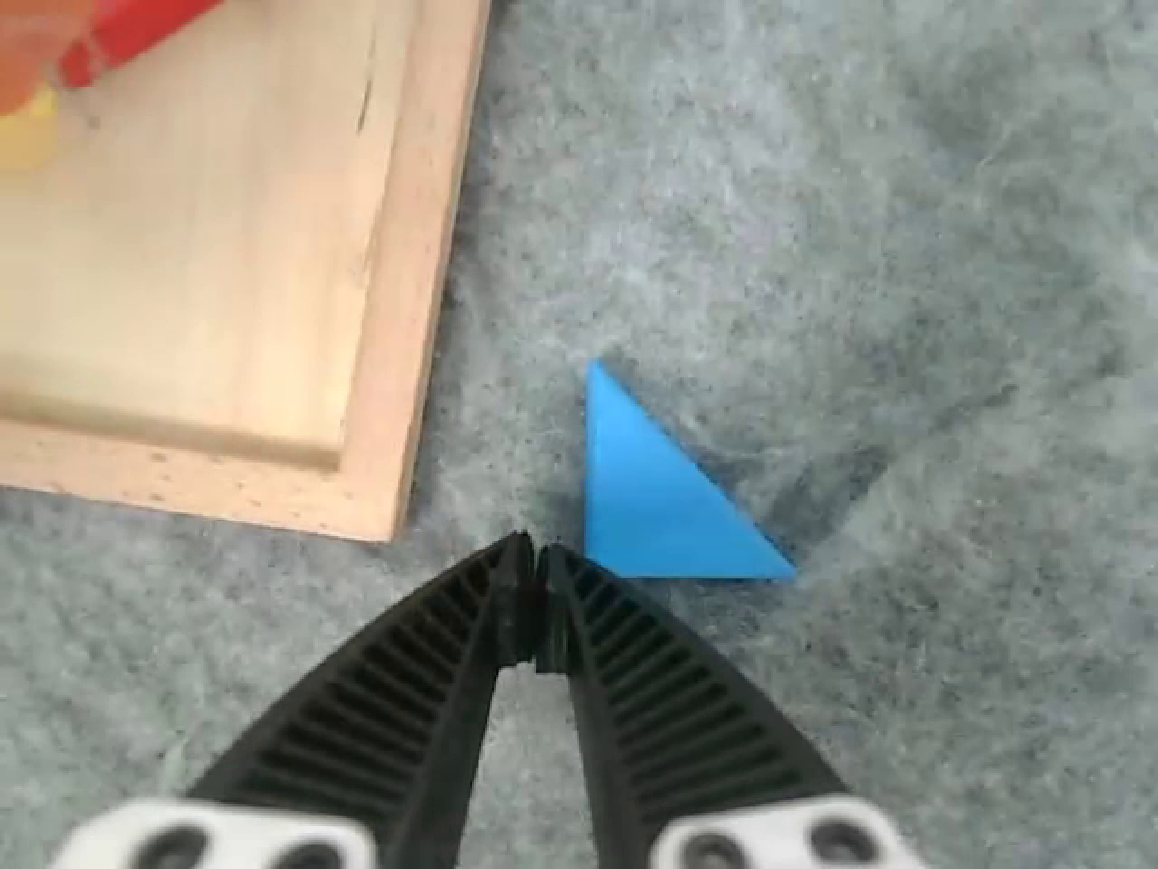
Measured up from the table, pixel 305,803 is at 0.06m.
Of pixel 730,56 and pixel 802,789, pixel 730,56 is lower.
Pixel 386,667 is 0.04m above the table.
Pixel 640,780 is 0.05m above the table.
